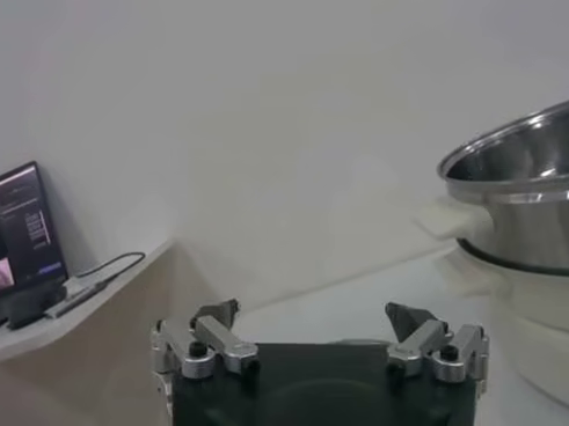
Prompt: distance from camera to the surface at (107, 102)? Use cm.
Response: 77.4 centimeters

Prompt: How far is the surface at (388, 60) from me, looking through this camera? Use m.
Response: 0.670 meters

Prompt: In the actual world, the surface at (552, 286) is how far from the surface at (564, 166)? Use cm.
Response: 22.5 centimeters

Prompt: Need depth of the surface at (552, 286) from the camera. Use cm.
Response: 27.2 centimeters

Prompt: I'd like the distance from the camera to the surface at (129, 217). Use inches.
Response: 32.0 inches

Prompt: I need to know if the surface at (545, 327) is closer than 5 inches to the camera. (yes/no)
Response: no

